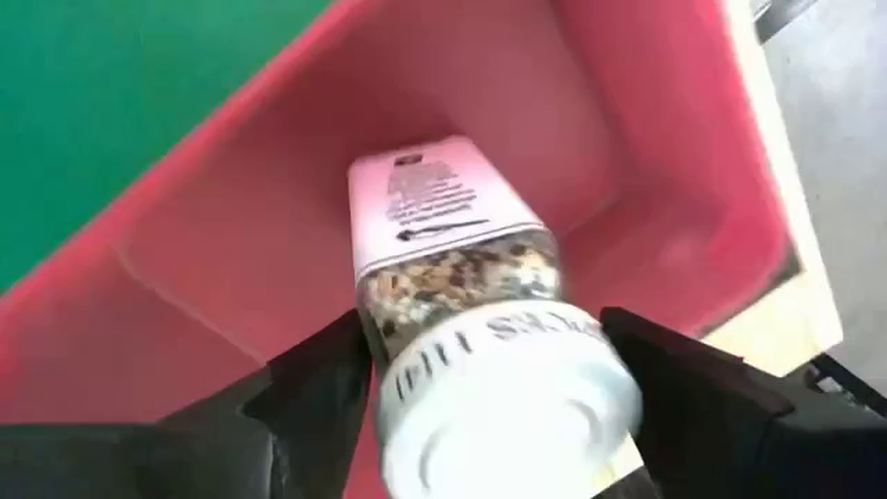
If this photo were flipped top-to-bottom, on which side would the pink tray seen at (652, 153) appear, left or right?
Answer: right
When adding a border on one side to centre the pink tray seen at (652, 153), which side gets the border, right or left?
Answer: right
